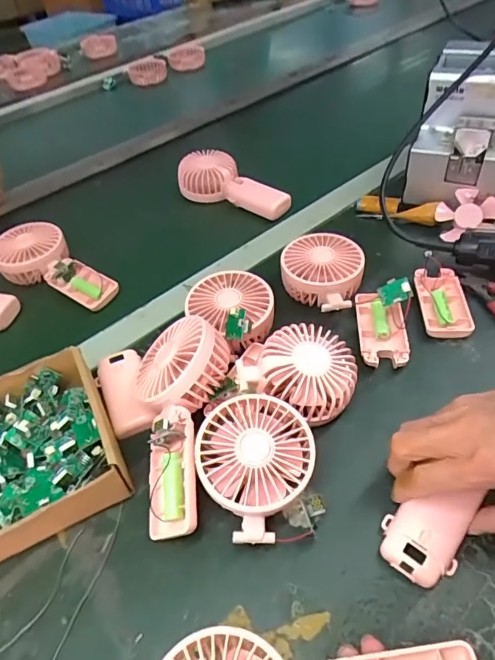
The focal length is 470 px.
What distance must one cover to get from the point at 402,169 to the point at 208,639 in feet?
2.042

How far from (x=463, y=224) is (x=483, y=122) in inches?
4.49

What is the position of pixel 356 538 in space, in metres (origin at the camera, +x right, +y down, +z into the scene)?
(0.081, 0.155, 0.349)

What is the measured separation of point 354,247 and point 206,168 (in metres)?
0.279

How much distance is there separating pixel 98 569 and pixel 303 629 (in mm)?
151

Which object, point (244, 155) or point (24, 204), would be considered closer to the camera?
point (24, 204)

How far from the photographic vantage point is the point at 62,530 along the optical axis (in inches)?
14.26

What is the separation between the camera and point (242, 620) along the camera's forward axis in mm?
312

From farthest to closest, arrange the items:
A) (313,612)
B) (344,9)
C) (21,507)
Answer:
1. (344,9)
2. (21,507)
3. (313,612)

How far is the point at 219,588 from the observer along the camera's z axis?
0.330 metres

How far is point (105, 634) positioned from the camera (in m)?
0.313

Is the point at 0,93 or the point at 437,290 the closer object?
the point at 437,290

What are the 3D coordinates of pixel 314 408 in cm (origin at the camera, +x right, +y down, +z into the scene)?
(5.6, 6.6, 39.6)

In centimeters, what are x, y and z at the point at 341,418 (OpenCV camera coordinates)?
(8.3, 7.7, 41.1)

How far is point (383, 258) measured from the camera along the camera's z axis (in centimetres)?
55.7

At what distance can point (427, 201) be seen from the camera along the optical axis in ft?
1.926

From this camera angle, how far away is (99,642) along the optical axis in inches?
12.22

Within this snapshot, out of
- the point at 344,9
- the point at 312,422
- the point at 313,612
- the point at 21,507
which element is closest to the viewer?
the point at 313,612

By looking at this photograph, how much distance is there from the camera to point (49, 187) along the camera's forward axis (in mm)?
758

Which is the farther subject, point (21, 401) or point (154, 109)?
point (154, 109)

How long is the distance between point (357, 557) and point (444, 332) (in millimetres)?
232

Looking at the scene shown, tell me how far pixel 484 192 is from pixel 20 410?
54.0cm

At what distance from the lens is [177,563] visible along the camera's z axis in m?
0.343
